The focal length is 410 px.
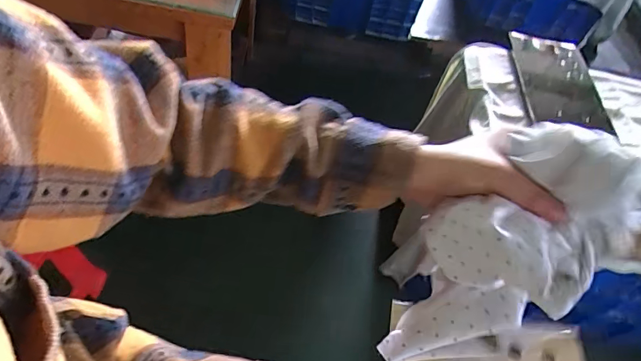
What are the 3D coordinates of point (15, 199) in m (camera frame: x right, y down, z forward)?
(-0.173, 0.011, 0.226)

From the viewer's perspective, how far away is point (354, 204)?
0.391 m

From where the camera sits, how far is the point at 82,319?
0.356 meters

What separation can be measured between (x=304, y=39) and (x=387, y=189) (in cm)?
110.3

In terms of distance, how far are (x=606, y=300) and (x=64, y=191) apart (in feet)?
2.975

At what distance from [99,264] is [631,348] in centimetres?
112.3

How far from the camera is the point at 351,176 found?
0.360m

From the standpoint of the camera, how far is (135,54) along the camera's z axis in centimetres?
33.6

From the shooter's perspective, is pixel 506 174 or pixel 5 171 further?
pixel 506 174

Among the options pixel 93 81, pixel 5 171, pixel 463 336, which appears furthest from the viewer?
pixel 463 336

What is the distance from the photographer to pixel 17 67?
0.212 m

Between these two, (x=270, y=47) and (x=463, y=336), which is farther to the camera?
(x=270, y=47)

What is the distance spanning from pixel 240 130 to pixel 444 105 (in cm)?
59.2

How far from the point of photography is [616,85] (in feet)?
2.831

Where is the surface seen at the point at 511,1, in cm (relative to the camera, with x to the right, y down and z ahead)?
(59.9, -56.3, 132.5)

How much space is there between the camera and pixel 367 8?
3.942 feet

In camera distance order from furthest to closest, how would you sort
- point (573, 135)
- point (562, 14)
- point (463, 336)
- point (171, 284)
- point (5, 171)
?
point (562, 14), point (171, 284), point (463, 336), point (573, 135), point (5, 171)

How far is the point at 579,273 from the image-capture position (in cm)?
33.6

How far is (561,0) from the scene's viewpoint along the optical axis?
4.095ft

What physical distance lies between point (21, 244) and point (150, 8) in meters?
0.519

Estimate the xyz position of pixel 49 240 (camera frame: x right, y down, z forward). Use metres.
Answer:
(-0.176, 0.039, 0.261)

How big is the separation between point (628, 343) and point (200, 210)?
38.93 inches

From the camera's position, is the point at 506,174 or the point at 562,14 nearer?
the point at 506,174
